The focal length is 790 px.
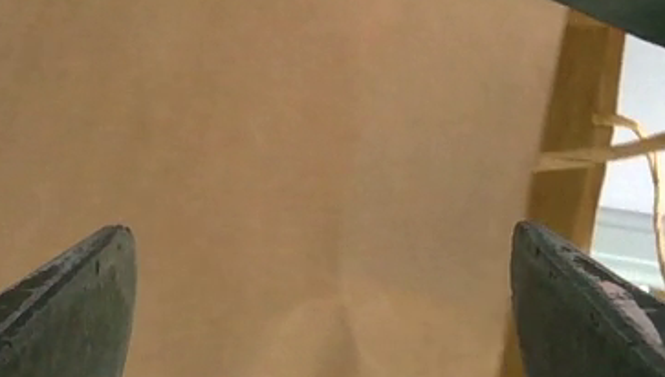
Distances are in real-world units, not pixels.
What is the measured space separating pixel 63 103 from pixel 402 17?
4.89 inches

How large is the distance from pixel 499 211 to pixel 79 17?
0.17 metres

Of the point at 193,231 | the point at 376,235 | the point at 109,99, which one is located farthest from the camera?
the point at 109,99

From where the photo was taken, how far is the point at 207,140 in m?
0.24

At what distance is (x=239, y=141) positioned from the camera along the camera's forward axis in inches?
9.15

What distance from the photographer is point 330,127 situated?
0.22 metres

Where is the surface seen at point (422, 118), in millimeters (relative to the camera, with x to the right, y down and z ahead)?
(23, -19, 206)

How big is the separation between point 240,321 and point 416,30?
0.303ft

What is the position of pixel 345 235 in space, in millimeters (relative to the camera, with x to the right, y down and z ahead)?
(3, 12, 211)

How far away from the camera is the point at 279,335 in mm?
213

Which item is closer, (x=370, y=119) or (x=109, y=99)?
(x=370, y=119)

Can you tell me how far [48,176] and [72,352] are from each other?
0.16m

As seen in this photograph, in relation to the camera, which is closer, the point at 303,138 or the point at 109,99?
the point at 303,138

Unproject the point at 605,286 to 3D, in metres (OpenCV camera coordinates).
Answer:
(0.036, 0.013, 0.106)

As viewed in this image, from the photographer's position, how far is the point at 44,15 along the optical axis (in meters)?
0.29

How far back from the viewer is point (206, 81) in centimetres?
24.4

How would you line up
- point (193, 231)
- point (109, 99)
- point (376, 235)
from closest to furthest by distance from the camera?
point (376, 235), point (193, 231), point (109, 99)

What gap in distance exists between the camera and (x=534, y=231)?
0.13 meters

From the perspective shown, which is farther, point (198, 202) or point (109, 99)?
point (109, 99)

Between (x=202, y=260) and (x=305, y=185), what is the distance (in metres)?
0.04

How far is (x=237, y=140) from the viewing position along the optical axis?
23.3 centimetres

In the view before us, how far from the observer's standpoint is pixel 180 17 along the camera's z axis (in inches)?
10.06

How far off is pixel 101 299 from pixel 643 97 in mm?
764
